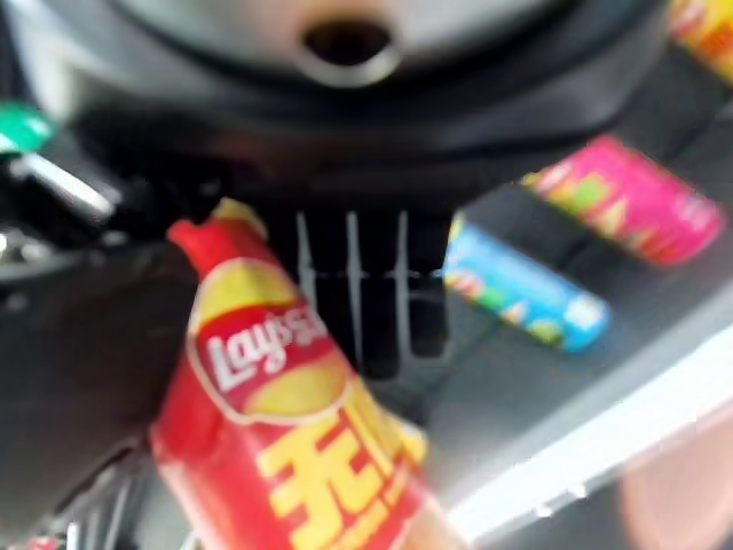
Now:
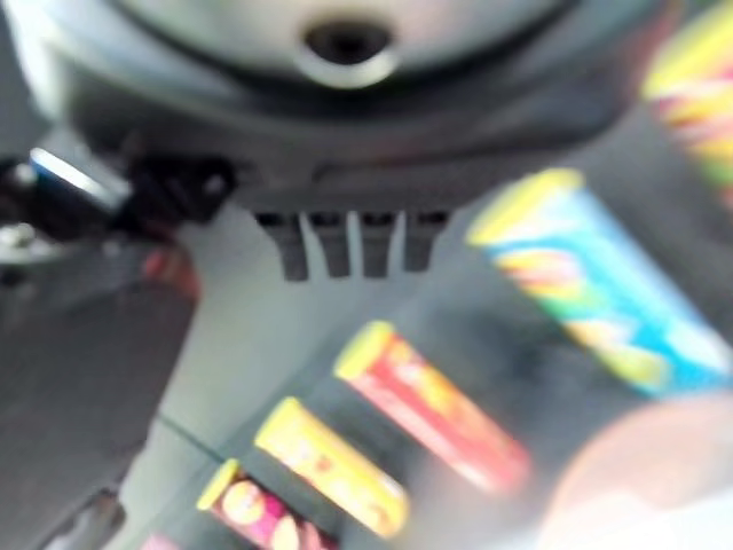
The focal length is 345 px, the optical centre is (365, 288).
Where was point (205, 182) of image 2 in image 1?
on the gripper
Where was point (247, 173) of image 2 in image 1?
on the gripper
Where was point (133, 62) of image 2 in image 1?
on the gripper
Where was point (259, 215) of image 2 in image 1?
on the gripper
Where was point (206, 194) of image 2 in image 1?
on the gripper
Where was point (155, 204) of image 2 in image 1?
on the gripper
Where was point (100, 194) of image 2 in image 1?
moved
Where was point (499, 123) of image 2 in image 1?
on the gripper
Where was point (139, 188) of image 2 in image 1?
on the gripper
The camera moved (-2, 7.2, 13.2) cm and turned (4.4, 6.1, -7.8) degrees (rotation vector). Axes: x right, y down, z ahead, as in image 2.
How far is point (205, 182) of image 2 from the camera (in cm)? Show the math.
Match in image 1: it moves with the camera, so can't triangulate
Estimated depth ≈ 6.5 cm
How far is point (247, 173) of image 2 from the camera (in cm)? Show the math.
Match in image 1: it moves with the camera, so can't triangulate
Estimated depth ≈ 6.3 cm
